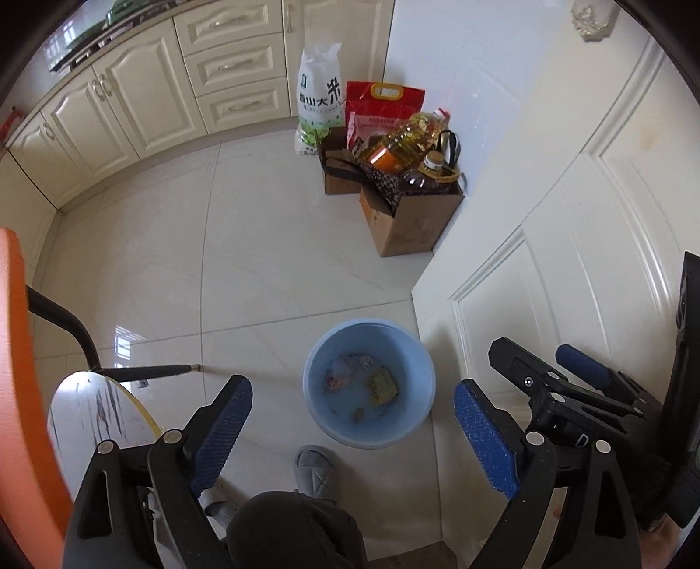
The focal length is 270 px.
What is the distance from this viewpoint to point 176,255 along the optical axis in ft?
2.974

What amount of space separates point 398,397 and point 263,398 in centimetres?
38.2

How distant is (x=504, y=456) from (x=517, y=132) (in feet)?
1.296

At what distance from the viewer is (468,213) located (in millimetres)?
470

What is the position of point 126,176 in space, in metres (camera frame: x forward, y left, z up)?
(1.065, 1.246, 0.747)

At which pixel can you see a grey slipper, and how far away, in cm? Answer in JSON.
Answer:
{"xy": [317, 473], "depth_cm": 62.2}

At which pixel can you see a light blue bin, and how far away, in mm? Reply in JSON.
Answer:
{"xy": [407, 350], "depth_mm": 615}

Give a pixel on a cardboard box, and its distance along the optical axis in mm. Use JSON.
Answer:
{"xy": [411, 219], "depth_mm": 752}

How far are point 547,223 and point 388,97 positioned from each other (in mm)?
730

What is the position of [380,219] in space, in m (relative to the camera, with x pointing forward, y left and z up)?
(0.836, -0.102, 0.281)

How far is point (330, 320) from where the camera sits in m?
0.847

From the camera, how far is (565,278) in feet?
0.816

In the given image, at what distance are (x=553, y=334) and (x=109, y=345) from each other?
1275 millimetres

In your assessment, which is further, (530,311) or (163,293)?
(163,293)

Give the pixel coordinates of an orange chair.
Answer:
[26,394]

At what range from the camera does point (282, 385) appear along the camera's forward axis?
2.523 ft

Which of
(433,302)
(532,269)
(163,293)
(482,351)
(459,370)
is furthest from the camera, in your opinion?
(163,293)

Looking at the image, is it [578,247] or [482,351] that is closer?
[578,247]

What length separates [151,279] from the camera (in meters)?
0.870

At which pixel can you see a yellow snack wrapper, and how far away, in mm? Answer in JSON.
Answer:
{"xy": [383, 384], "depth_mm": 730}

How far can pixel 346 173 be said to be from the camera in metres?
0.690

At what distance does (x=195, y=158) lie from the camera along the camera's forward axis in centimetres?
109.3
